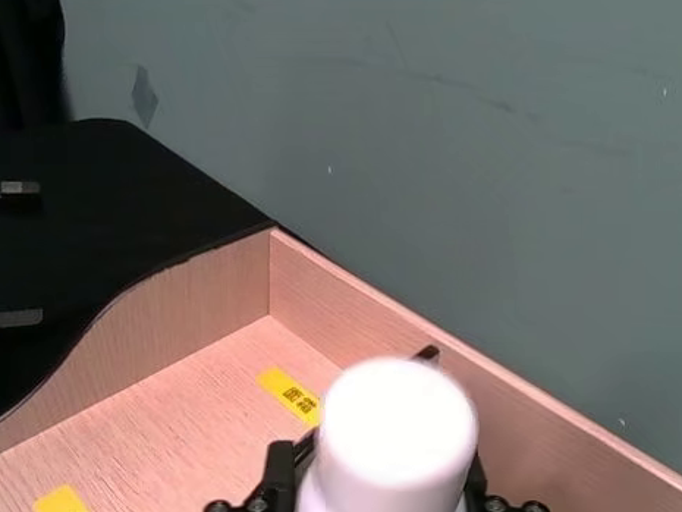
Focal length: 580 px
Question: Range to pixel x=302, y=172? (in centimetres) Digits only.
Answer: 53.1

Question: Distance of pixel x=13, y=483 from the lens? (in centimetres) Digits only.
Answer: 22.0

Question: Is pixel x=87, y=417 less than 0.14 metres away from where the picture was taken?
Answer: no

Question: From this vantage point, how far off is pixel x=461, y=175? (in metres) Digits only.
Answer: 0.398

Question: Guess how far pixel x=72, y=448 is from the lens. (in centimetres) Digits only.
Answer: 23.5

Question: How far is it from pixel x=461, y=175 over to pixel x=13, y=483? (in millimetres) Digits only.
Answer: 310

